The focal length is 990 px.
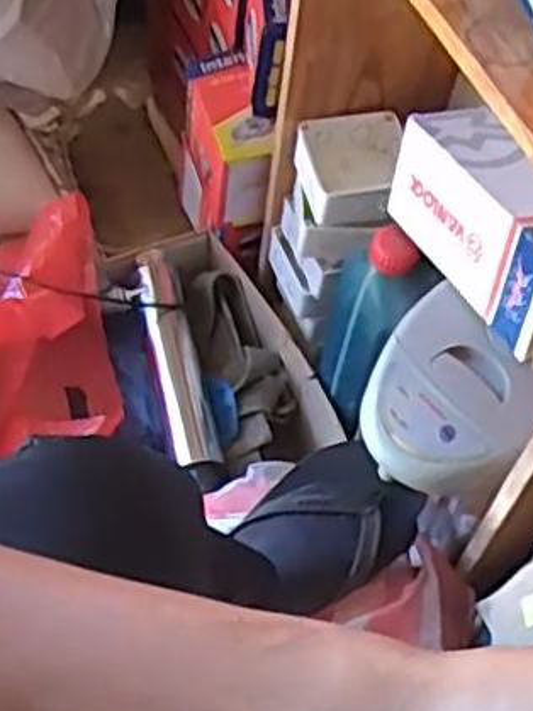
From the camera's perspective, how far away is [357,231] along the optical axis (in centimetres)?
105.1

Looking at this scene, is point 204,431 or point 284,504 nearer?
point 284,504

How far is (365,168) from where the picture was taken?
3.696ft

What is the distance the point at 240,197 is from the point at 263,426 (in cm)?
27.7

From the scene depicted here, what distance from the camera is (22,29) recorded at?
1.211 meters

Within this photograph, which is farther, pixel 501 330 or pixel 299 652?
pixel 501 330

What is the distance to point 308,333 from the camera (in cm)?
120.1

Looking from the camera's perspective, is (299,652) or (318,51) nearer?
(299,652)

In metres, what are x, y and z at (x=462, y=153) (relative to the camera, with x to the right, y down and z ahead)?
(0.167, -0.173, 0.873)

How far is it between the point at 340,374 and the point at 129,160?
1.932 ft

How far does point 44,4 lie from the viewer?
1.199 metres

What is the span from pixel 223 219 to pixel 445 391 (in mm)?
480

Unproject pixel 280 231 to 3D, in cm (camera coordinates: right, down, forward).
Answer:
(1.6, -14.7, 119.2)

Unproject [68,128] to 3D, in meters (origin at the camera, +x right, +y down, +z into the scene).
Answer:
(-0.321, -0.367, 1.590)

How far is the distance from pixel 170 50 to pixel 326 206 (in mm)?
616

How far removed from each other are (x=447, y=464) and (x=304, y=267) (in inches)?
14.13

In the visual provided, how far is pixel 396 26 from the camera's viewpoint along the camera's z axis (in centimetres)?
101.9

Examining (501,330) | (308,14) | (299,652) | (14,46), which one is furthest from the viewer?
(14,46)

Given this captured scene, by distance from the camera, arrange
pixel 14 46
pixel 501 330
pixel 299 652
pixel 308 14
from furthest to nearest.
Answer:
pixel 14 46
pixel 308 14
pixel 501 330
pixel 299 652

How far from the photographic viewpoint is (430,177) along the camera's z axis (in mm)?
903

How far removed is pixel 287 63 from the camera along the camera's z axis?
105.9 centimetres

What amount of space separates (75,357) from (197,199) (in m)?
0.273

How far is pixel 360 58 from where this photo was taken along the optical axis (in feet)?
3.444
